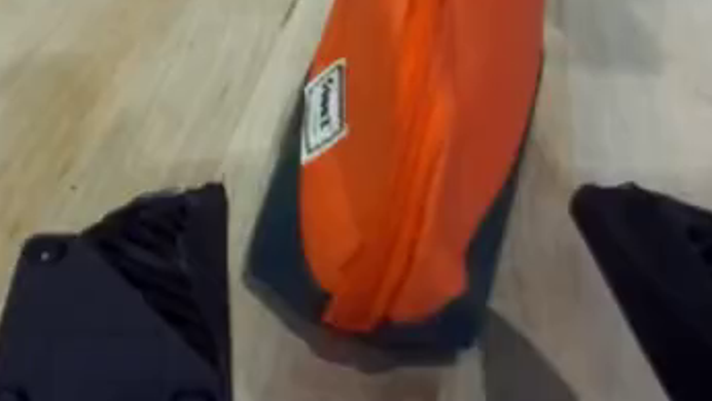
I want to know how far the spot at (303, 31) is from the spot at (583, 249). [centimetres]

15.2 centimetres

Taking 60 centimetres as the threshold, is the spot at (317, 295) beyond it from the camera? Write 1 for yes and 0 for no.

0

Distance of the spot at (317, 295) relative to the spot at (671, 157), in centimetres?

19.3 centimetres

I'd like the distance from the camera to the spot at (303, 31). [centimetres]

34.7 centimetres

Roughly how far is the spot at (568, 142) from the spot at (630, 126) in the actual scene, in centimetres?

3.8 centimetres

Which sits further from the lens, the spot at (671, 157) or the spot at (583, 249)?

the spot at (671, 157)

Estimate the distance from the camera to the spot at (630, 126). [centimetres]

35.9 centimetres

